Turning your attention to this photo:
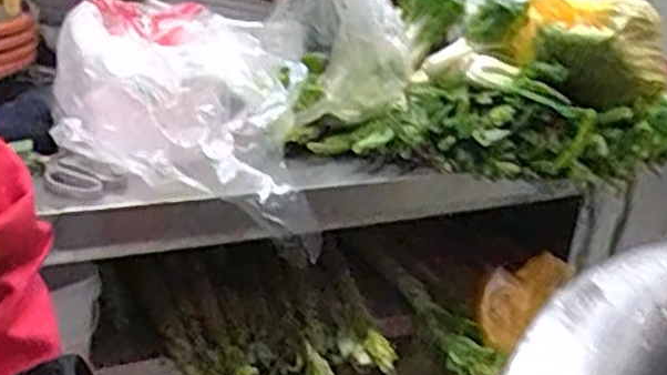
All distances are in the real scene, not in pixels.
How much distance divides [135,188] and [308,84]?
345 mm

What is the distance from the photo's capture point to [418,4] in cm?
140.2

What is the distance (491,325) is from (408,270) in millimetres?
195

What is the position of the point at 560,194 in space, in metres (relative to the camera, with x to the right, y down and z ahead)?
(0.340, 0.011, 1.223)

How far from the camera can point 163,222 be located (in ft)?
3.797

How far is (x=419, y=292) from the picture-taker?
56.67 inches

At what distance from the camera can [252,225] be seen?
42.81 inches

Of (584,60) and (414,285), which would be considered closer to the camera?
(584,60)

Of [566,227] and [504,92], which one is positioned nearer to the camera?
[504,92]

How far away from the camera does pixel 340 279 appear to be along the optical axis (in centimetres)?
136.3

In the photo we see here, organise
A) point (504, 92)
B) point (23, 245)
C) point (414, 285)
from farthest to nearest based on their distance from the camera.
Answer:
point (414, 285) → point (504, 92) → point (23, 245)

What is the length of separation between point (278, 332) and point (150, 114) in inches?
17.35

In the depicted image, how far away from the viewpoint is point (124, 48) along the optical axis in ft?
3.411

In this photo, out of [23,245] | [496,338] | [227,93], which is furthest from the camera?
[496,338]

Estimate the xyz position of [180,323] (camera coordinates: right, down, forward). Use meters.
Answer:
(-0.244, 0.216, 1.287)

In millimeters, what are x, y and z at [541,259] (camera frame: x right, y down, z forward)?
(327, 112, 1283)

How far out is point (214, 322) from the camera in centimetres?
131.2

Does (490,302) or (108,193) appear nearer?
(108,193)

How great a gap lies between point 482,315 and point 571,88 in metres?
0.416

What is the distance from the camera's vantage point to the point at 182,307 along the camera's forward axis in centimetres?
131.4

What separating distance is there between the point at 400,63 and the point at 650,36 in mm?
359

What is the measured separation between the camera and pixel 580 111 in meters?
1.123

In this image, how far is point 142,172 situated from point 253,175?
0.146 meters
